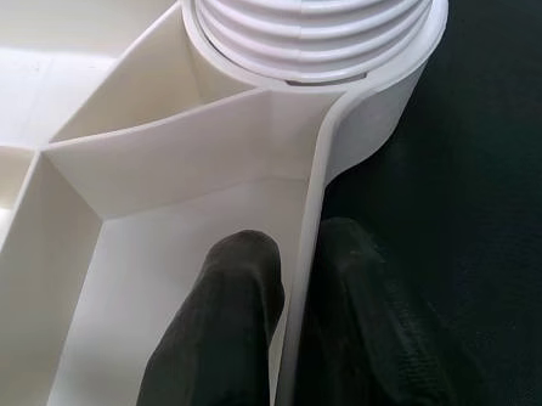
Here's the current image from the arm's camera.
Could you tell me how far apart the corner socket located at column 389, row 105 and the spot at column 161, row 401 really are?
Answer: ~8.5 centimeters
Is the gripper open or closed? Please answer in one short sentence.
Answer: The gripper is partly closed, with its two fingers on either side of a thin white wall.
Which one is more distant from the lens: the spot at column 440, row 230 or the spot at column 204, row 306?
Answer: the spot at column 440, row 230
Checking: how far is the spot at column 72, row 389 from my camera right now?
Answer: ~12.3 centimeters
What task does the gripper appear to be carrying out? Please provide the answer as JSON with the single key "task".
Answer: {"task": "gripping the edge of a white plastic rack or tray"}
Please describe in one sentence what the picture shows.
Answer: The picture shows two dark gripper fingers straddling the side wall of a white plastic piece that has divided compartments and a round, ribbed corner, against a dark surface.
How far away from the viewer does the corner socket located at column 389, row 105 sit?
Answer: ~11.7 centimeters
